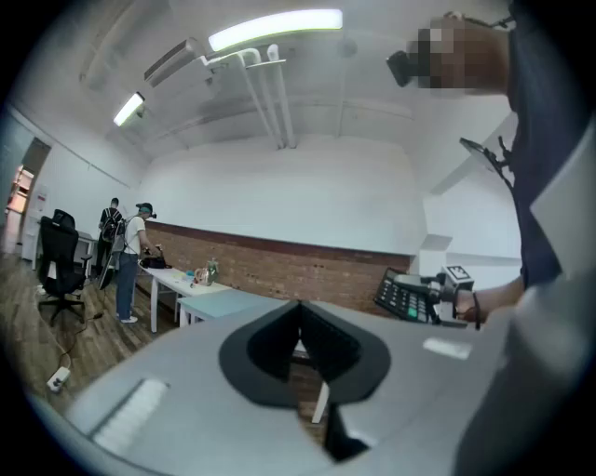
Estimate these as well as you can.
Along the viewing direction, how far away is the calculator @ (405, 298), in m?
Maybe 0.25 metres.
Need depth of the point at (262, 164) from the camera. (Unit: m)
The camera is 1.77 metres from the point at (262, 164).
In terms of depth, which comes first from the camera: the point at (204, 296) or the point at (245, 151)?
The point at (204, 296).
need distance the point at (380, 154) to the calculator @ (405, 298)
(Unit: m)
About 2.04 metres.
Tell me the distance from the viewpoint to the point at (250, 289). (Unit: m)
Approximately 1.50 metres.
